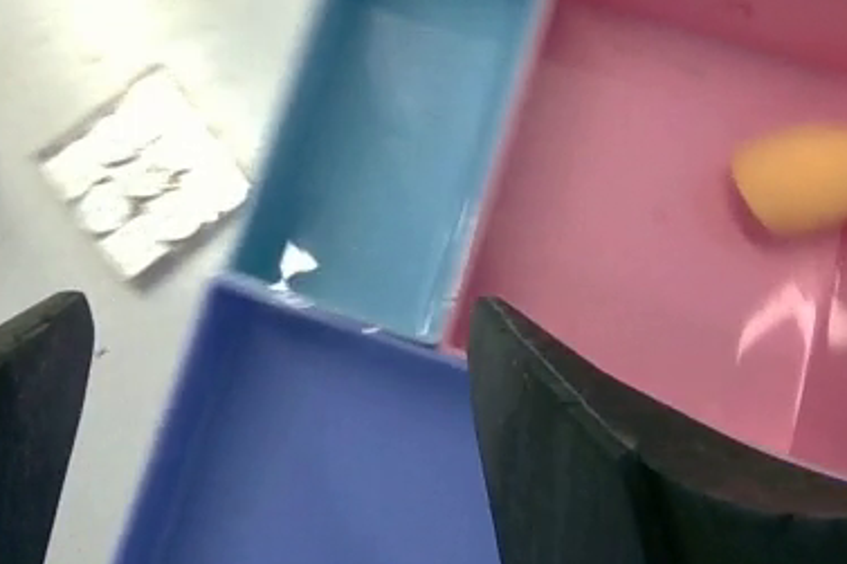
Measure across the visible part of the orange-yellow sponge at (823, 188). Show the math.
Real size: about 3.7 cm
Opposite edges: (811, 126), (831, 227)
Size in pixels = sqrt((831 - 811)^2 + (227 - 126)^2) = 103 px
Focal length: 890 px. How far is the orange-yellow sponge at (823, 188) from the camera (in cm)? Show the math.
Depth = focal length * real size / size in pixels = 890 * 3.7 / 103 = 32.0 cm
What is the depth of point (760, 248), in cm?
34.8
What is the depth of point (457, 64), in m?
0.367
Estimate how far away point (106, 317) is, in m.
0.361
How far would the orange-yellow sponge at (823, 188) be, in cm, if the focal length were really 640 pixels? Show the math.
Depth = focal length * real size / size in pixels = 640 * 3.7 / 103 = 23.0 cm
